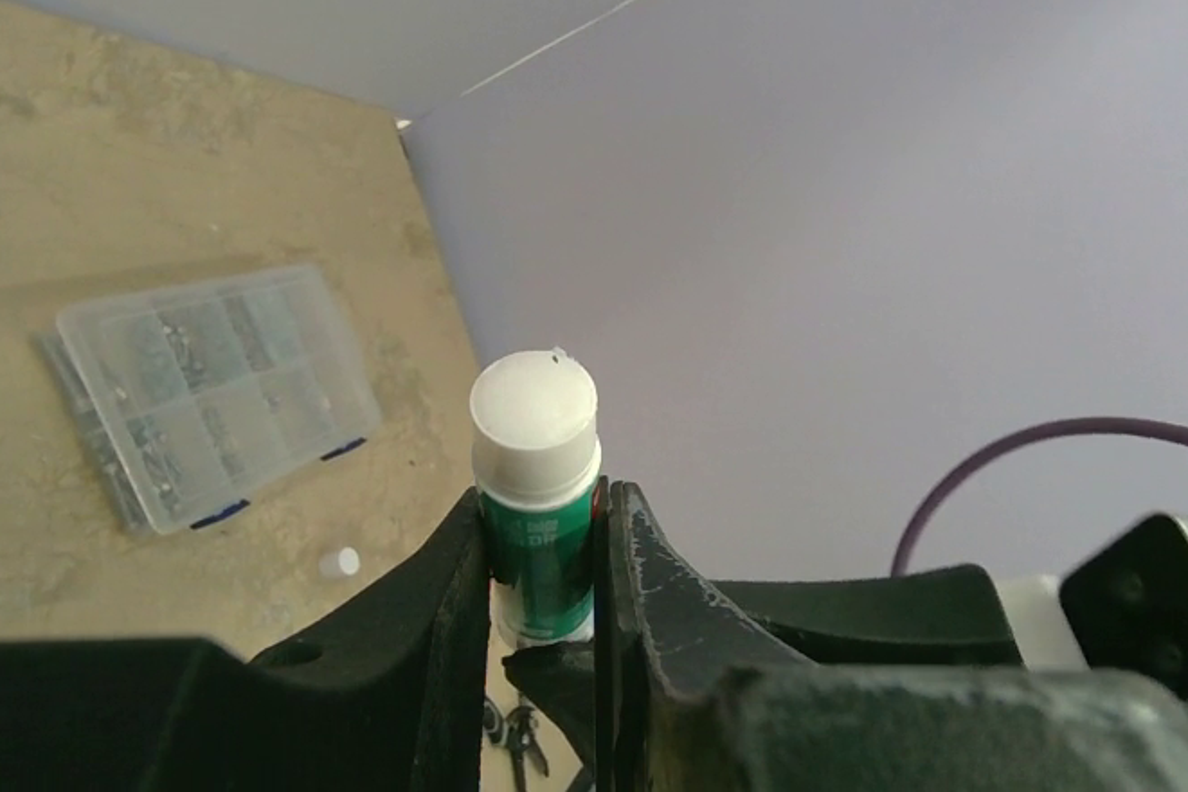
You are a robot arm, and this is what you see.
**I need the width of the glue stick.**
0.016 metres

